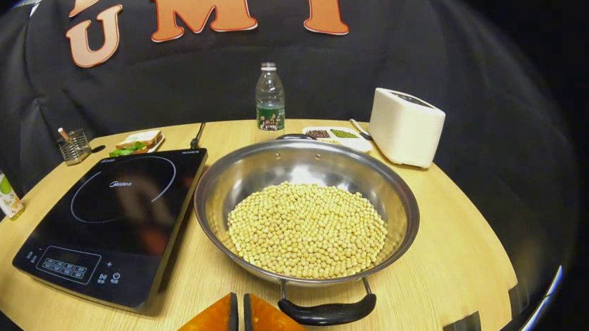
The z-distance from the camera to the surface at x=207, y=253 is 215 millimeters.
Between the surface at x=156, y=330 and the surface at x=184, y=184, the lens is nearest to the surface at x=156, y=330.
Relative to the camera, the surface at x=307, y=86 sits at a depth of 721 millimeters.
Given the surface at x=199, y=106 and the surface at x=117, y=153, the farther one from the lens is the surface at x=199, y=106.
